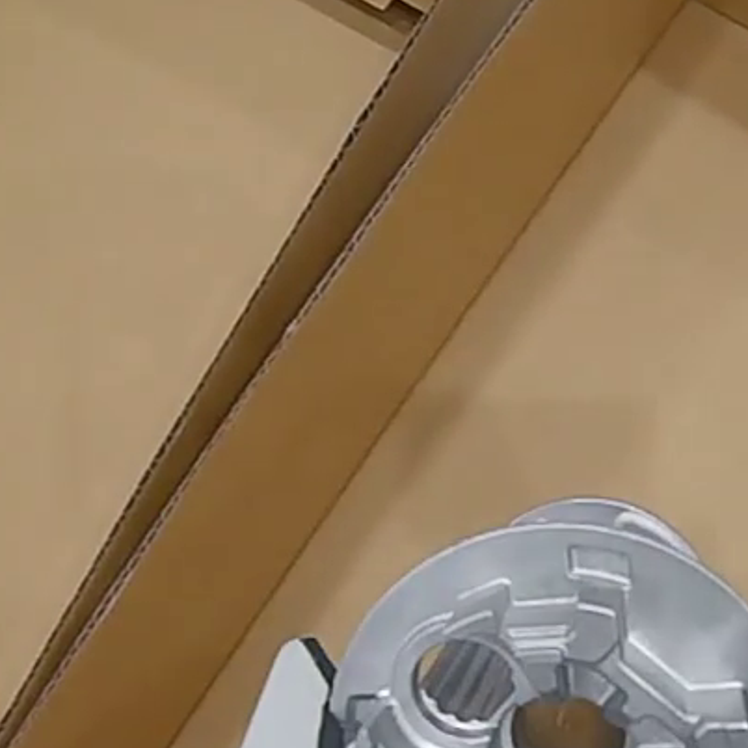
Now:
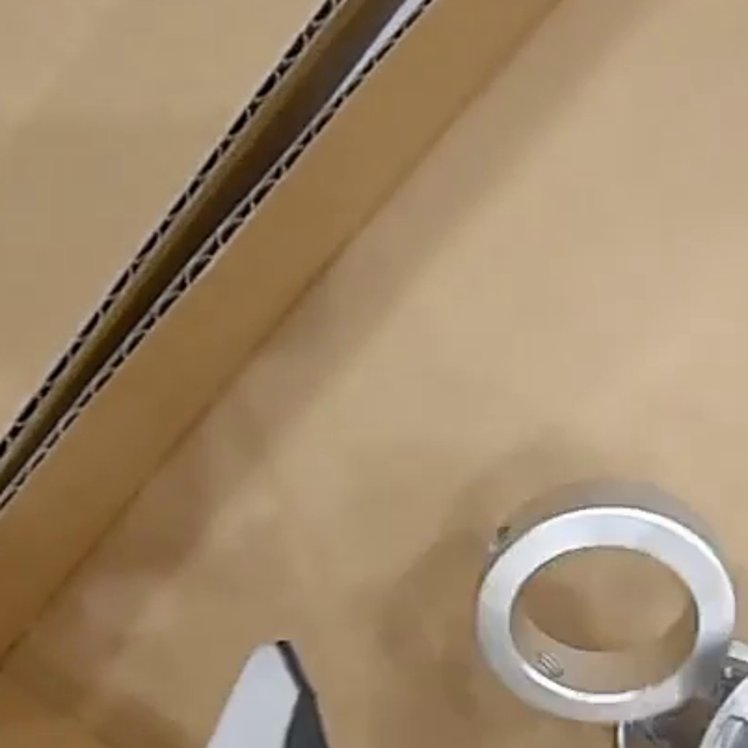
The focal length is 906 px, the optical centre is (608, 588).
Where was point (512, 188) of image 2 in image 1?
[430, 470]
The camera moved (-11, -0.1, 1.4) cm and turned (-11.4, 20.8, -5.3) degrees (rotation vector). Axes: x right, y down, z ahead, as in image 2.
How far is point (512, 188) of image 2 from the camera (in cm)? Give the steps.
Same point in image 1: (430, 470)
Lens distortion: too large to triangulate
Depth ≈ 19.6 cm
